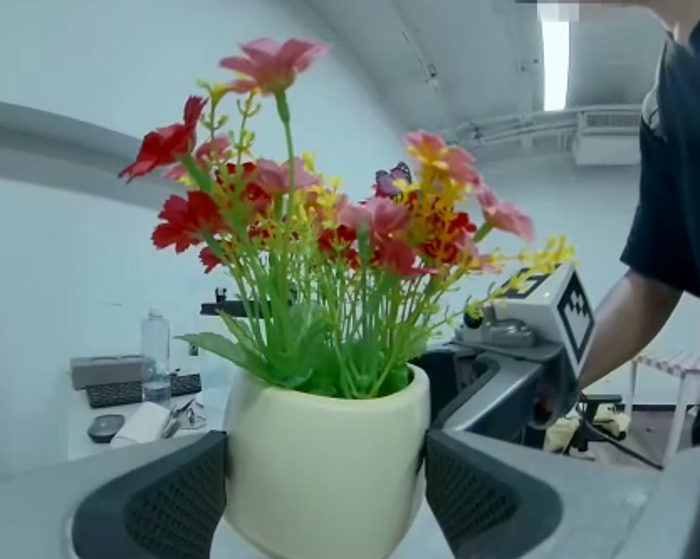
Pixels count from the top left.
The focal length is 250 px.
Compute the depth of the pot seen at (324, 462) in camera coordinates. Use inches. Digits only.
2.4
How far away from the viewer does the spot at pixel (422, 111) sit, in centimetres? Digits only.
245.4
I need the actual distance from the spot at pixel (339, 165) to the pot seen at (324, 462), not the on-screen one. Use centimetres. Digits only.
159.5
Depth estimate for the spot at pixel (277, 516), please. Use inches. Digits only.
2.3
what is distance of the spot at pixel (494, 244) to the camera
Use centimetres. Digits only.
302.7
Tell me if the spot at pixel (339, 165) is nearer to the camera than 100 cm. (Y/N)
N
